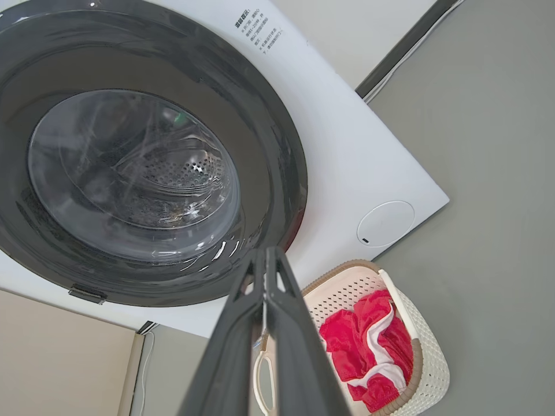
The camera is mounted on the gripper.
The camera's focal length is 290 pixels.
Guess how far the surface at (484, 20) is from the lens.
0.817 m
Guess how far the surface at (80, 325) is from the lens.
1.491 m
Guess how far the surface at (91, 167) is from the lens.
0.441 m
Guess how far the surface at (410, 111) is from the lens.
0.859 m
